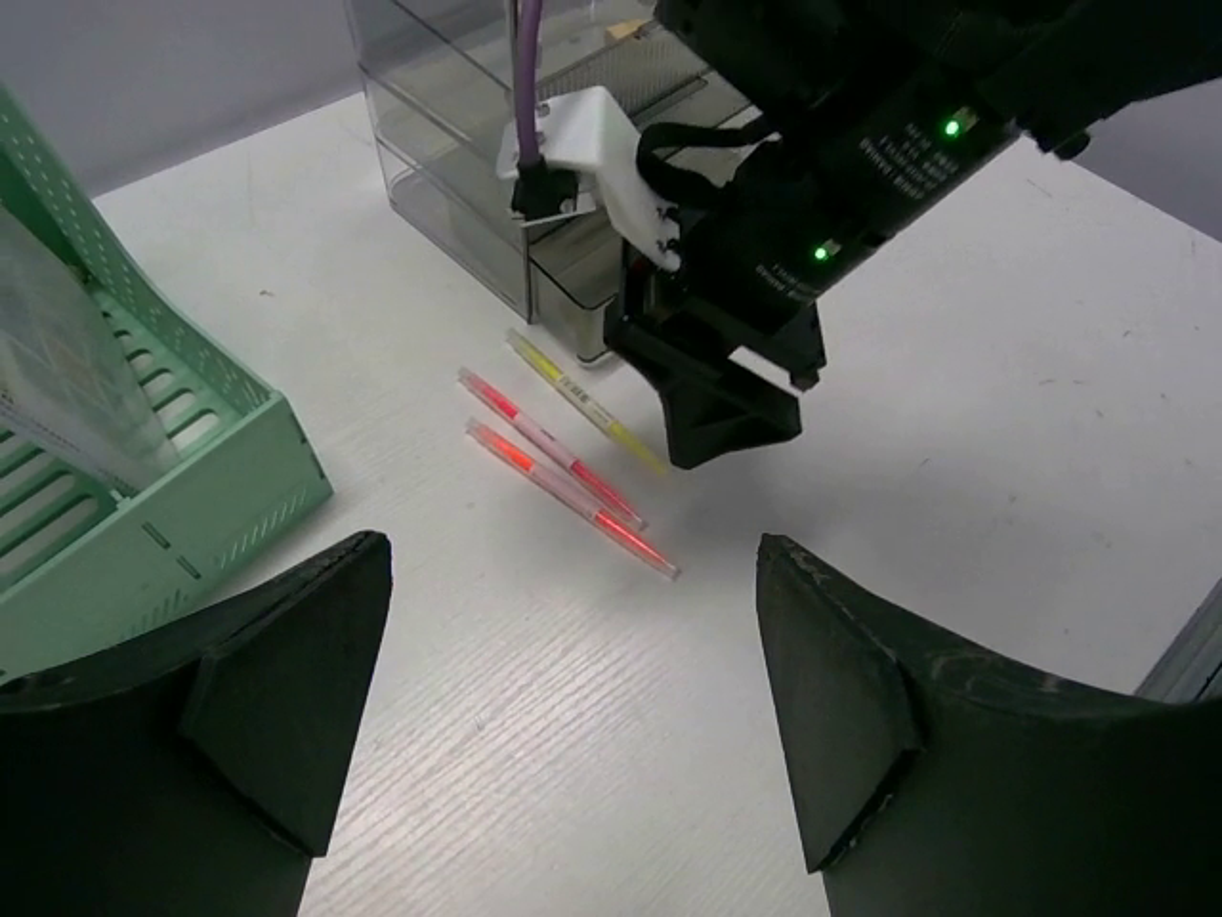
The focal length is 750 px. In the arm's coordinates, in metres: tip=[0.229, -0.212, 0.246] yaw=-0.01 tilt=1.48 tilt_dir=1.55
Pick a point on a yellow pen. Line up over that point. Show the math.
Yellow pen: at (524, 348)
Where the gripper would land: (557, 792)
Error right in the picture ≈ -0.031 m
Error up in the picture ≈ 0.266 m
Picture right, in the arm's axes = (cos(yaw), sin(yaw)) = (cos(-0.01), sin(-0.01)) = (1.000, -0.010)
Picture up, in the arm's axes = (-sin(yaw), cos(yaw)) = (0.010, 1.000)
Move = error right × picture right + error up × picture up = -0.031 × (1.000, -0.010) + 0.266 × (0.010, 1.000) = (-0.028, 0.266) m
Target = tip + move = (0.229, -0.212) + (-0.028, 0.266) = (0.201, 0.054) m
Length of the move = √((-0.028)² + 0.266²) = 0.267 m
Lined up before moving (within 0.02 m)? 0.267 ≥ 0.02, so no
